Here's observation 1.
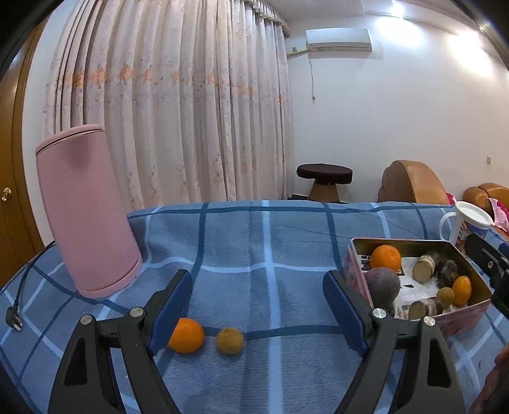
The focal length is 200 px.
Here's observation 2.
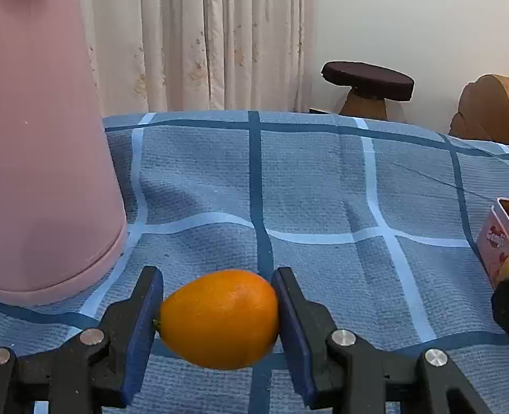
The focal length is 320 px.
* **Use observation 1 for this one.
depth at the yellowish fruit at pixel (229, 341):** 146 mm
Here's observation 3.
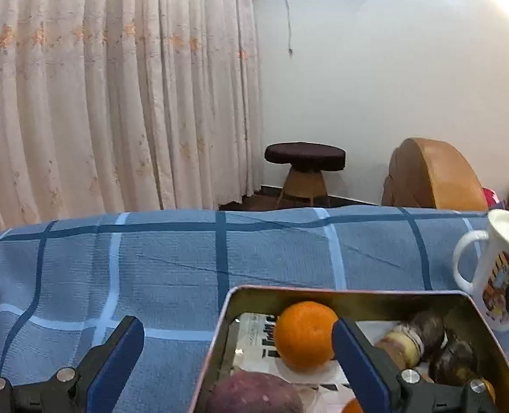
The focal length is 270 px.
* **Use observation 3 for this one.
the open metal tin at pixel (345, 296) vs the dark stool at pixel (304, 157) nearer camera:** the open metal tin
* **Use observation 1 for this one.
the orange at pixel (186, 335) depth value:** 140 mm
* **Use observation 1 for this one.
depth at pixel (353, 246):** 225 mm
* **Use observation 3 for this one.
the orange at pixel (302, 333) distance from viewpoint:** 154 mm
